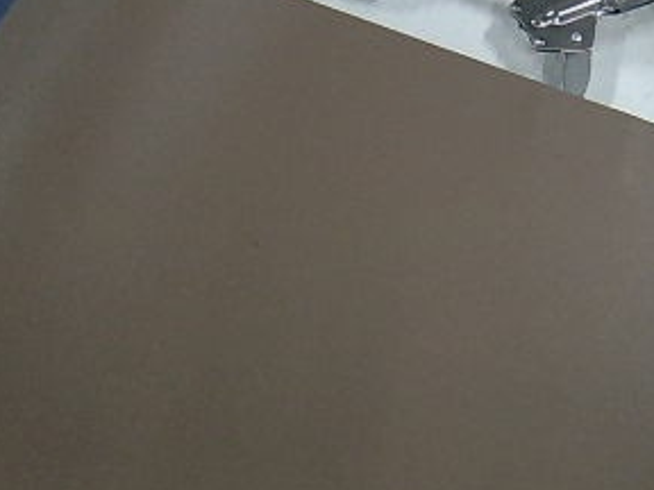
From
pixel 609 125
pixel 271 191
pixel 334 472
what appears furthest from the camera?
pixel 609 125

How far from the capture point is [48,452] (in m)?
0.322

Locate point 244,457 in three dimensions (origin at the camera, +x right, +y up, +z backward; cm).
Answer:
(-2.6, -6.6, -32.8)

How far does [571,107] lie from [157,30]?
16.2 centimetres

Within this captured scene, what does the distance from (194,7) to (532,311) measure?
176mm

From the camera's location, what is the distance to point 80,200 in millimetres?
372

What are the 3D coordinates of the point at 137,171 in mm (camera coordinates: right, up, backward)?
(-65, 25, -381)

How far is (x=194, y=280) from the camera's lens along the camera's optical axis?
360 millimetres

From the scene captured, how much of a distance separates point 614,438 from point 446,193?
110 mm

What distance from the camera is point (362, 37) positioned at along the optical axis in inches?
16.82

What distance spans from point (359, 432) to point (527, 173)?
12.7 cm

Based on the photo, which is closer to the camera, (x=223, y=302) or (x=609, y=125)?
(x=223, y=302)

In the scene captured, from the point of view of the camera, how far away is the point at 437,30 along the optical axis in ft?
1.881

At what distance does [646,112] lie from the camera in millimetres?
567

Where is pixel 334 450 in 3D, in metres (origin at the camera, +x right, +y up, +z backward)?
(0.002, -0.065, -0.332)

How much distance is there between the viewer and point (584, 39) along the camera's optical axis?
56.1 centimetres

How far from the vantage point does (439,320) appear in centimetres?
36.2

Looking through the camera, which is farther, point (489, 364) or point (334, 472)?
point (489, 364)

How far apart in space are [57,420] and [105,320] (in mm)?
37

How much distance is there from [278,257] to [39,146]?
9.0 cm

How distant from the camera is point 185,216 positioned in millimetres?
373

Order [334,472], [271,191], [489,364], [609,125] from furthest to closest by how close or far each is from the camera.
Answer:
[609,125]
[271,191]
[489,364]
[334,472]
